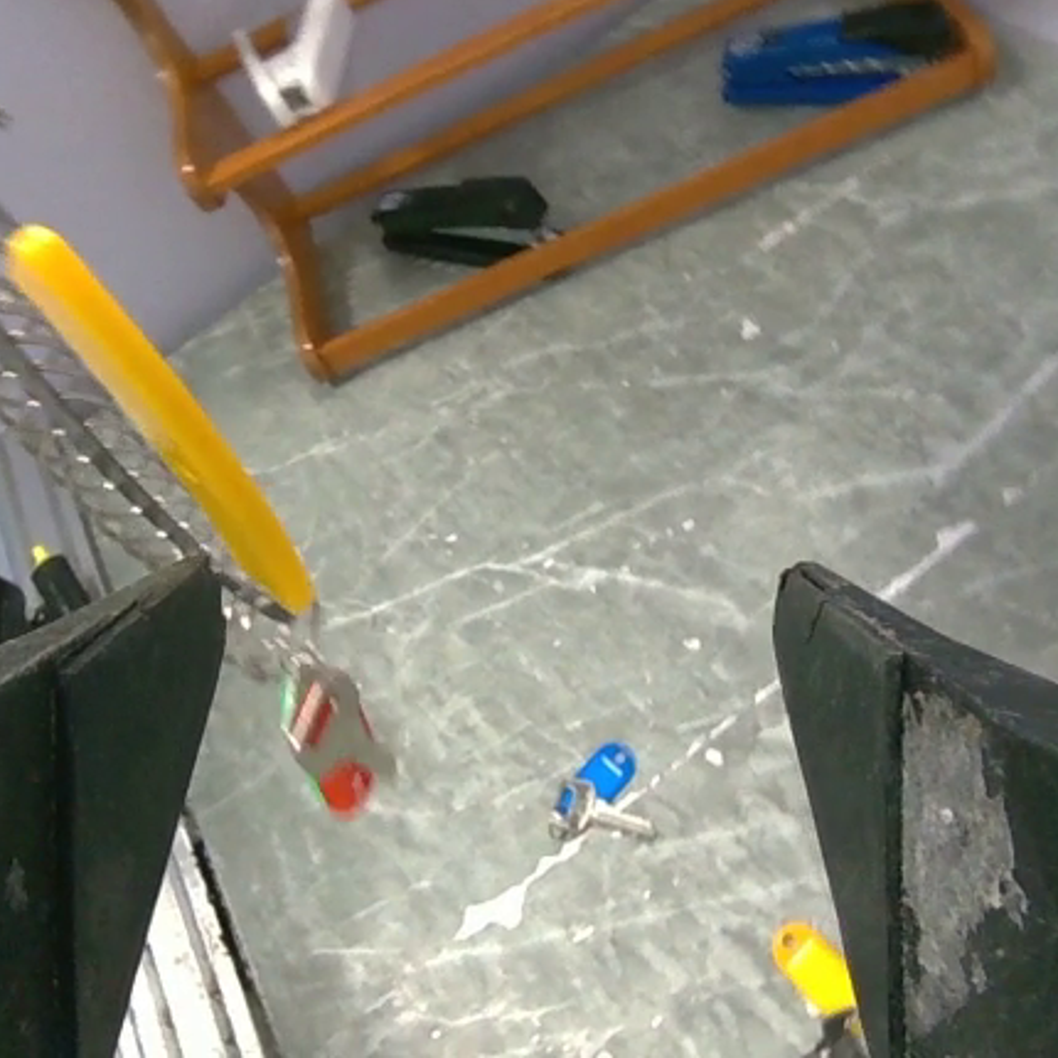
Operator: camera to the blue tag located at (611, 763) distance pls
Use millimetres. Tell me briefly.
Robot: The range from the camera to the blue tag located at (611, 763) is 488 mm.
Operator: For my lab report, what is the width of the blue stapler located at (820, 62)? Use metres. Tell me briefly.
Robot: The blue stapler located at (820, 62) is roughly 0.054 m across.
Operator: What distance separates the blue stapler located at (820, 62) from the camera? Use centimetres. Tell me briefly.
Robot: From the lens, the blue stapler located at (820, 62) is about 64.5 cm away.
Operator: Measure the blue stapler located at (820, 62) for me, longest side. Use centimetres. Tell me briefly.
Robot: Lengthwise, the blue stapler located at (820, 62) comes in at around 15.5 cm.
